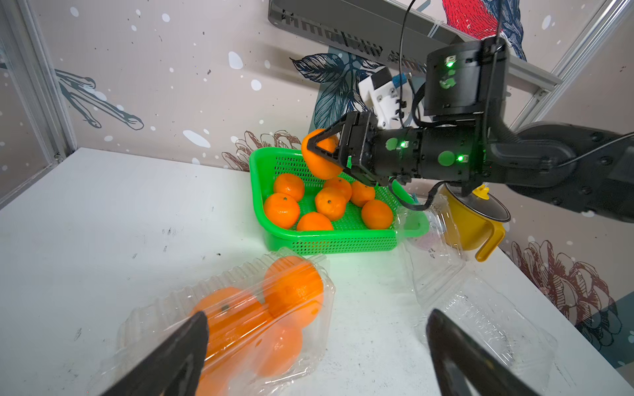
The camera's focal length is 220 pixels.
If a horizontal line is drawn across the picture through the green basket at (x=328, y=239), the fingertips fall below it.
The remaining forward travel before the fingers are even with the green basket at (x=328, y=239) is 10.4 inches.
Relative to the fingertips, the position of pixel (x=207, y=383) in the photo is lower.
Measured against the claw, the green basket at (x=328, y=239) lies right.
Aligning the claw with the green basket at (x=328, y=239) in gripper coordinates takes 1.0 inches right and 6.5 inches down.
